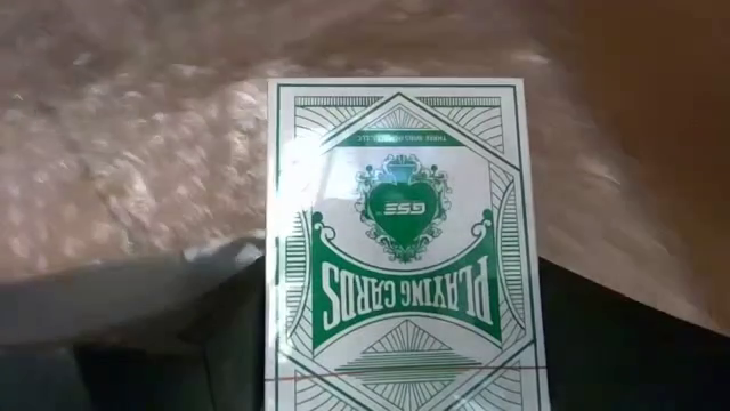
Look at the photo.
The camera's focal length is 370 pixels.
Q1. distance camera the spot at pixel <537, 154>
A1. about 12.8 centimetres

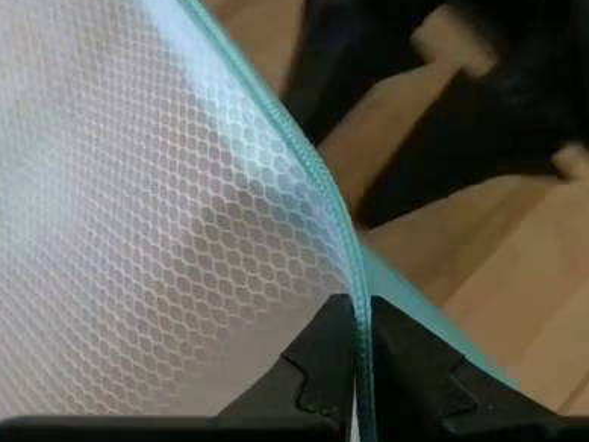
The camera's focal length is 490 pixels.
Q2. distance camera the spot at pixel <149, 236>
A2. about 17.6 centimetres

